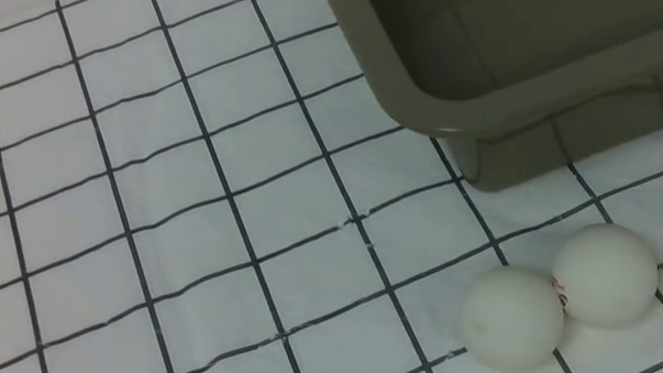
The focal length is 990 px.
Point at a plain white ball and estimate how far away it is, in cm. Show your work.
Pixel: (604, 263)
Edge pixels: (553, 276), (656, 276)
Span in pixels = 656 − 553 = 103 px
Physical span ≈ 3.8 cm
Depth = focal length × physical span ÷ span in pixels = 990 × 3.8 ÷ 103 = 36.5 cm
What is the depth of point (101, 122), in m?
0.48
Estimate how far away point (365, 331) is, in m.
0.40
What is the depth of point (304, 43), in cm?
49.9
